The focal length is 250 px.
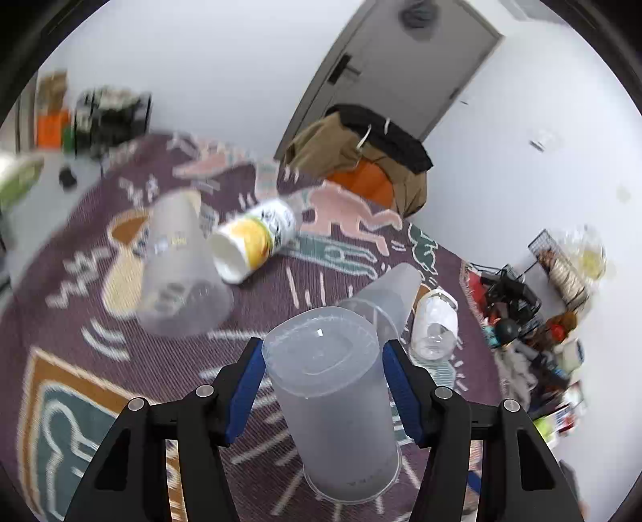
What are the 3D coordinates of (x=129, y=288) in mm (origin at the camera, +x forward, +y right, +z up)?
(200, -203, -10)

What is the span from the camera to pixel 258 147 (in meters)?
1.506

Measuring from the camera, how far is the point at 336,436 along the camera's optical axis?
98mm

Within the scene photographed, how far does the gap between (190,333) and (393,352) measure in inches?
7.45

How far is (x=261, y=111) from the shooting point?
1.298 m

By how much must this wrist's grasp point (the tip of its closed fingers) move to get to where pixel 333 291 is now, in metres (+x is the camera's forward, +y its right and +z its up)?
(0.209, 0.014, 0.017)

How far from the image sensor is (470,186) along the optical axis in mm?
1071

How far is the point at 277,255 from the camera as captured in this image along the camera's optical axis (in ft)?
1.084

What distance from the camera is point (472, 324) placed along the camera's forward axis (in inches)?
18.59

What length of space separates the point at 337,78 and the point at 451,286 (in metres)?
1.420

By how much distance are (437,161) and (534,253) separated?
99.1 centimetres

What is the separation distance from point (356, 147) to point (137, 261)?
3.045 ft

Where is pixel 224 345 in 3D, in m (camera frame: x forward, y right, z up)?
(0.224, -0.097, -0.066)

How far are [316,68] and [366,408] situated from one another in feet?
5.472

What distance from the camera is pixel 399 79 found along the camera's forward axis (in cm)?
114.8

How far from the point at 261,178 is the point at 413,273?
0.985 ft

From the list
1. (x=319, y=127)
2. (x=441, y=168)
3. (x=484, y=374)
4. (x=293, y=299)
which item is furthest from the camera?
(x=441, y=168)

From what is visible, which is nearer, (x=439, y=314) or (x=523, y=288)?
(x=439, y=314)

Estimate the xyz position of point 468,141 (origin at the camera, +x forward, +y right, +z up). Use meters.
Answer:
(1.099, 0.848, 0.803)

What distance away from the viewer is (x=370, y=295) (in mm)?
249

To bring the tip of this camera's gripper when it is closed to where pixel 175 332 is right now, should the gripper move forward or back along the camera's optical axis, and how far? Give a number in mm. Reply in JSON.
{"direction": "forward", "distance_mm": 61}

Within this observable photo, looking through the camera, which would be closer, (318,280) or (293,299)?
(293,299)

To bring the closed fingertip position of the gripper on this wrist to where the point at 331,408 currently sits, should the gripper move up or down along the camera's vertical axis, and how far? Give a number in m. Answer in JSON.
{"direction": "down", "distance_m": 0.018}

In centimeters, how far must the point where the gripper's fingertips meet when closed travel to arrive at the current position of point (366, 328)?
2.6

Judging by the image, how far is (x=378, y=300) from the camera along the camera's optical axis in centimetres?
24.3

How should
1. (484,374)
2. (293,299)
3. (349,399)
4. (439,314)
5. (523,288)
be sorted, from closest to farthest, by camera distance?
(349,399) → (293,299) → (439,314) → (484,374) → (523,288)

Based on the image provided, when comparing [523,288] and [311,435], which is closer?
[311,435]
